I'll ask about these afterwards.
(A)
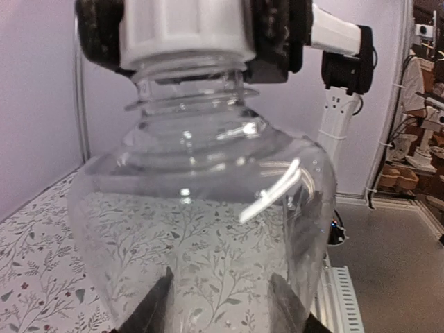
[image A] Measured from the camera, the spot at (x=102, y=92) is 0.720 metres away.
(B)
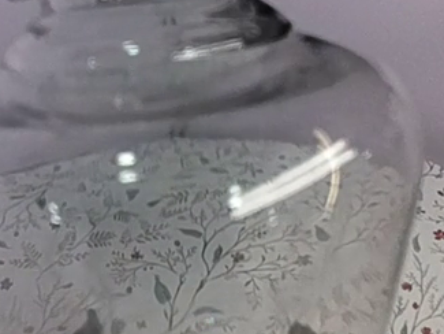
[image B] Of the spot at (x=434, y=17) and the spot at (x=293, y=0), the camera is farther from the spot at (x=293, y=0).
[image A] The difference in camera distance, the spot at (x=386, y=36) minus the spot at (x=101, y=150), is -0.313 metres.
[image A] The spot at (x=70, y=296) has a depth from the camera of 0.312 metres.
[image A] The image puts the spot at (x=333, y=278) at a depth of 0.395 metres.
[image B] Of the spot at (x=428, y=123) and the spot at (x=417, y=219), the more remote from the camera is the spot at (x=428, y=123).
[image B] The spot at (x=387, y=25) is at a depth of 0.615 metres.
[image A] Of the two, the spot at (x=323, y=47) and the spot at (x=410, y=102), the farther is the spot at (x=410, y=102).
